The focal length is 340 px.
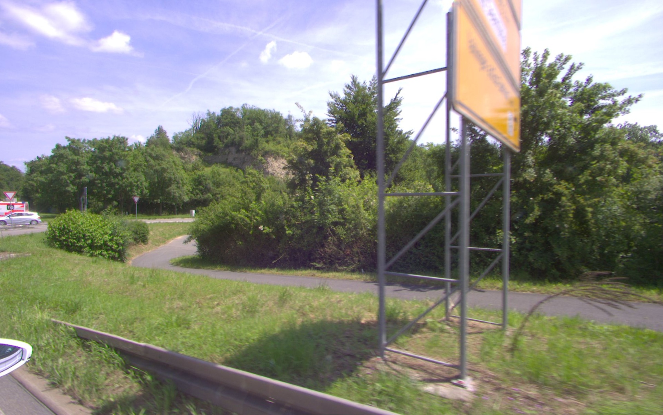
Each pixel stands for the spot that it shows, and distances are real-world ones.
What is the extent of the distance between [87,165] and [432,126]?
208ft

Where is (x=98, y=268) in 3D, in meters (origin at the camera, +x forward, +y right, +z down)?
(10.03, -6.92, 1.57)

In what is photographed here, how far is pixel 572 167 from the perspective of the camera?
365 inches

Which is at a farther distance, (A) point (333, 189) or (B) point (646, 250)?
(A) point (333, 189)

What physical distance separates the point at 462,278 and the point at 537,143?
5.26 m

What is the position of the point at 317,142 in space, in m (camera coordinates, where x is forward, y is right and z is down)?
(15.91, -0.69, -3.21)

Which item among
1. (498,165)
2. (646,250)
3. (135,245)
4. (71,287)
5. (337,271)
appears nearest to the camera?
(71,287)

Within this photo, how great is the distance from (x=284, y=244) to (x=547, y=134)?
1081 centimetres

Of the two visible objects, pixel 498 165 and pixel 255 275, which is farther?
pixel 255 275

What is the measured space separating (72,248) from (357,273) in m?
11.3

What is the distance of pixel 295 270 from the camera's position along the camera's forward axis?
1382 cm

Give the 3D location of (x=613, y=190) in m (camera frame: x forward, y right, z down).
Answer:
(9.32, 7.74, -0.62)

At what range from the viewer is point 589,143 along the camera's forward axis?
31.9ft

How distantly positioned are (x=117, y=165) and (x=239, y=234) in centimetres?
4691

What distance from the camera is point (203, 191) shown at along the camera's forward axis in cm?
7948

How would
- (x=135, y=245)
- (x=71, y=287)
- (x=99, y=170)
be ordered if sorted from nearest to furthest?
(x=71, y=287) → (x=135, y=245) → (x=99, y=170)

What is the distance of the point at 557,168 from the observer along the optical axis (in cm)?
937

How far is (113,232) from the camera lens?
14912 mm

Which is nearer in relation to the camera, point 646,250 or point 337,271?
point 646,250

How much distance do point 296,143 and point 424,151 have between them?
7.86 meters

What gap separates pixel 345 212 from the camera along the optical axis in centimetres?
1411

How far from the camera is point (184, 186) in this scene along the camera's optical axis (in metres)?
70.9

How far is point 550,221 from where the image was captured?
9.07 meters
